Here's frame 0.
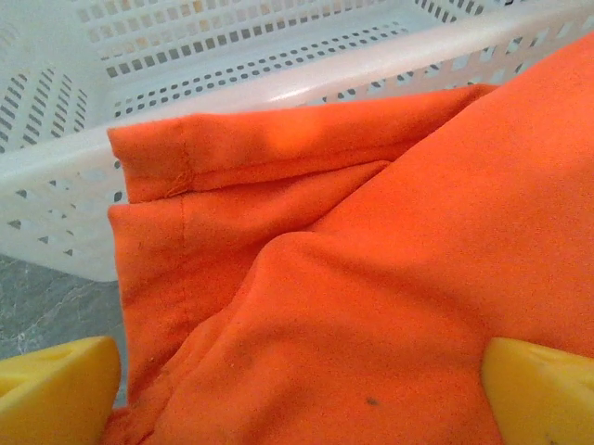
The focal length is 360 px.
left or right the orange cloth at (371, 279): Right.
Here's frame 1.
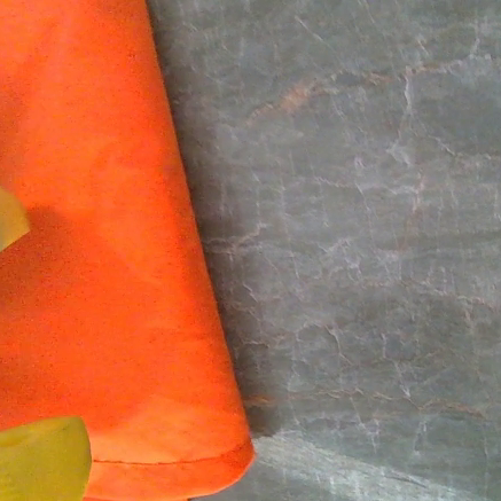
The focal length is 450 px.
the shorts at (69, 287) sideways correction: Left by 0.121 m.
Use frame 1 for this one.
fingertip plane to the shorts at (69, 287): 0.126 m.
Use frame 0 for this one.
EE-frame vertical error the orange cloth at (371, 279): Up by 0.019 m.
